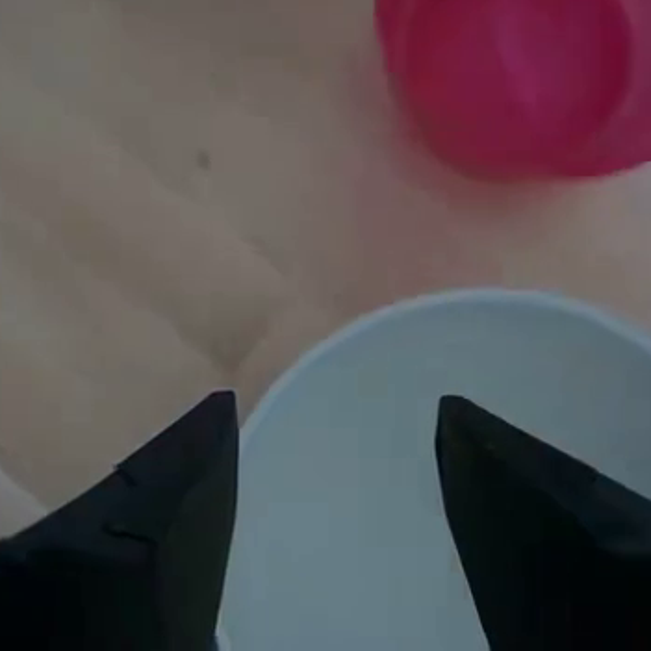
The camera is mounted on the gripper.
gap between jaw tips and the pink bowl at <562, 76>? Report lengths in inches. No need to be exact. -> Around 8 inches to the pink bowl at <562, 76>.
Relative to the TCP, is the white bowl at <345, 570> off to the right? -> Yes
What's the depth of the white bowl at <345, 570> in this frame? Report lengths in inches. No need to be exact. -> About 8 inches.
In the gripper's frame, what's the up/down move from the current aim to the white bowl at <345, 570>? Report lengths in inches. No need to be exact. -> Jog 4 inches down.
